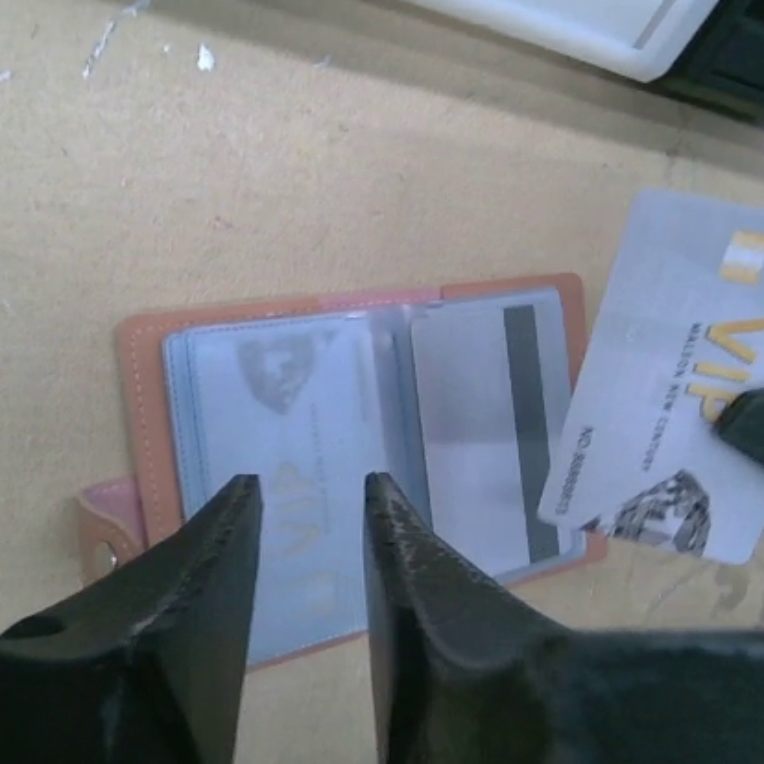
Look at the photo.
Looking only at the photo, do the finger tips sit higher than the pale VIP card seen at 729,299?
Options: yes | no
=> no
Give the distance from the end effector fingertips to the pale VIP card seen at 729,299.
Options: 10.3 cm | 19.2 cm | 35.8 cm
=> 10.3 cm
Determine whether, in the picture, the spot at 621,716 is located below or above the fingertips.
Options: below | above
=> below
